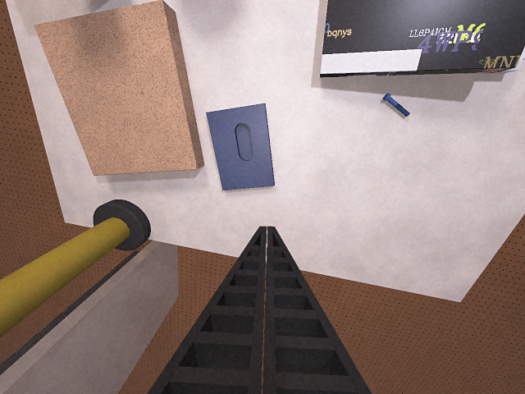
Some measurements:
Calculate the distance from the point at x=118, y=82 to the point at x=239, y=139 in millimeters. Around 156 millimetres
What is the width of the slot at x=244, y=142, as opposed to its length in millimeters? Around 21 millimetres
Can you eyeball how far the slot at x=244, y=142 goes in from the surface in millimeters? Around 8 millimetres
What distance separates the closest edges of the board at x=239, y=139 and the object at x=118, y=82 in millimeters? Around 19 millimetres
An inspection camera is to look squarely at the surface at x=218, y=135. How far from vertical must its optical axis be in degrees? Around 0°
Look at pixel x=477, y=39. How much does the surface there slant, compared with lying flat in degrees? Around 8°
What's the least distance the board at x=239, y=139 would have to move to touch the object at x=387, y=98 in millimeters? Around 136 millimetres
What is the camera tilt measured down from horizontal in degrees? Around 68°
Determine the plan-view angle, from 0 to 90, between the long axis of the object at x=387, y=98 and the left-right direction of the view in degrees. Around 35°
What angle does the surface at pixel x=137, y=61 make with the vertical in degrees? Around 90°
